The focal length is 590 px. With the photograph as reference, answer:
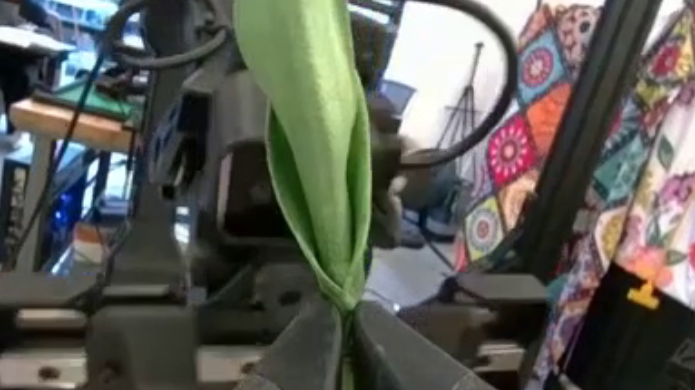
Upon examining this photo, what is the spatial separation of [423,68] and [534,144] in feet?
4.31

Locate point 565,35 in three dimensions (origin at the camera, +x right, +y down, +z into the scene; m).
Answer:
(1.107, -0.817, 3.183)

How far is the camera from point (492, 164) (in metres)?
3.66

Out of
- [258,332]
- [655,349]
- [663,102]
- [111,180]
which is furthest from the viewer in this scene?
[111,180]

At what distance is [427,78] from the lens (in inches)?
170.49

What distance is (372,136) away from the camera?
17.9cm

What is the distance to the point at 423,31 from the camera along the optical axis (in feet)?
14.03

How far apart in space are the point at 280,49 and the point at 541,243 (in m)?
0.49

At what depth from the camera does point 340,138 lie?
0.11 meters

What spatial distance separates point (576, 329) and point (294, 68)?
284.6 centimetres

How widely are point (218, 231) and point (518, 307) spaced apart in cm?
10.1

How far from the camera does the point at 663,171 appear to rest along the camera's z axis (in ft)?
8.04

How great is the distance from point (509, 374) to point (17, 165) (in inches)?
97.19

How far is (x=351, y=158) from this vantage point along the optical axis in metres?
0.11

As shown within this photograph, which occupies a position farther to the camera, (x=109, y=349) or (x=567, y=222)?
(x=567, y=222)

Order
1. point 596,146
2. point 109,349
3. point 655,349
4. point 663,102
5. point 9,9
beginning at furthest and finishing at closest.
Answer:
point 9,9 → point 663,102 → point 655,349 → point 596,146 → point 109,349

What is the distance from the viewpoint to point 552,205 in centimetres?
55.2

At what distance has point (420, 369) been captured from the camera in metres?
0.08

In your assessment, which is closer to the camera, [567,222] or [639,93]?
[567,222]

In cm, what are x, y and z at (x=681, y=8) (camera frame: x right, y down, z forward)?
(132.7, -74.5, 252.1)

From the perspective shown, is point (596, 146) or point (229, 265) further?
point (596, 146)

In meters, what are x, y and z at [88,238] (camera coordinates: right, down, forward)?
(-1.066, 0.178, 2.311)
